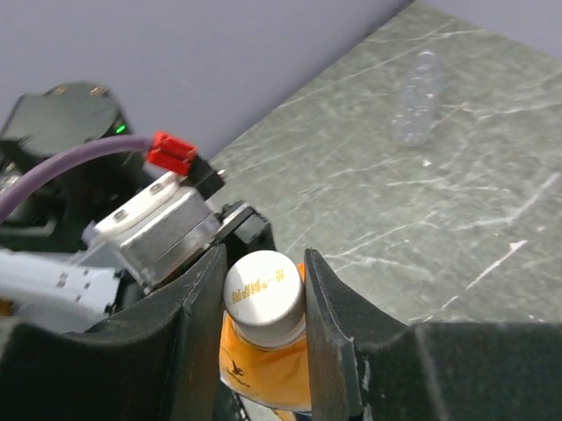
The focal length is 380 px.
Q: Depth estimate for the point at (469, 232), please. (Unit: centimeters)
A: 52.2cm
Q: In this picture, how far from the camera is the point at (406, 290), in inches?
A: 20.3in
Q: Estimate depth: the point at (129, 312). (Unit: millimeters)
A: 84mm
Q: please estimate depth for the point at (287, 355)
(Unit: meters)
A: 0.149m
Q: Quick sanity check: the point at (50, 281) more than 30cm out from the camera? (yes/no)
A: yes
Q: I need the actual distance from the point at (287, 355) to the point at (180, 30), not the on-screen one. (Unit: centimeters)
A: 62.2cm
